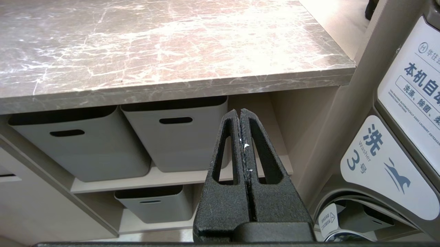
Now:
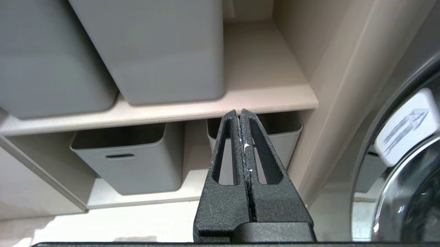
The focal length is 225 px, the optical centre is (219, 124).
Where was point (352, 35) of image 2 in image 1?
[308, 147]
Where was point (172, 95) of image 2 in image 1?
[191, 167]
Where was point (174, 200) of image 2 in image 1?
[186, 227]
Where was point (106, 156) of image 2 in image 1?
[140, 202]
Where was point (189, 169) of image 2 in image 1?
[198, 201]
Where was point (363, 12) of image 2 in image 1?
[313, 139]
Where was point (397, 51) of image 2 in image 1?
[335, 160]
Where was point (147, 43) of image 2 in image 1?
[178, 145]
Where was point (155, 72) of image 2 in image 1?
[181, 157]
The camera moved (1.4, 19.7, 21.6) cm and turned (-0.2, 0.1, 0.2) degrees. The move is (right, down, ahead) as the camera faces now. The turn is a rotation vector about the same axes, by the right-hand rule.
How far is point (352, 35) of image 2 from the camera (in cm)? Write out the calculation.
In image 1: (308, 147)
Lens distortion: small
With the camera's turn undone = (308, 147) rotated by (0.2, -0.1, -0.2) degrees = (308, 146)
Disparity in y = 146 - 35 = 111 px
Pixels from centre = 146 - 124 = 22 px
Depth = (focal length * move down - pixels from centre * move ahead) / disparity = (225 * 19.7 - 22 * 21.6) / 111 = (4432.5 - 475.2) / 111 = 3957.3 / 111 = 35.7 cm
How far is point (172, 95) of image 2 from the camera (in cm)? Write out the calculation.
In image 1: (191, 167)
Lens distortion: small
With the camera's turn undone = (191, 167) rotated by (0.2, -0.1, -0.2) degrees = (191, 166)
Disparity in y = 166 - 95 = 71 px
Pixels from centre = 166 - 124 = 42 px
Depth = (focal length * move down - pixels from centre * move ahead) / disparity = (225 * 19.7 - 42 * 21.6) / 71 = (4432.5 - 907.2) / 71 = 3525.3 / 71 = 49.7 cm
